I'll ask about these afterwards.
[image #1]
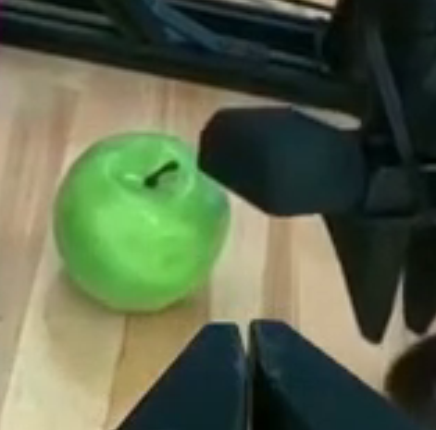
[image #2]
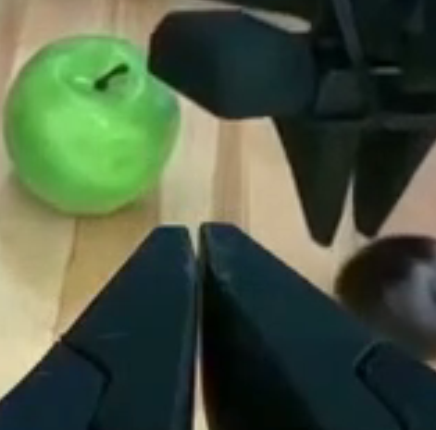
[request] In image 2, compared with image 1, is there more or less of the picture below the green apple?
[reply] more
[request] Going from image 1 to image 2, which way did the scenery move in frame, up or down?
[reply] up
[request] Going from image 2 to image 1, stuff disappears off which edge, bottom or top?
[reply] bottom
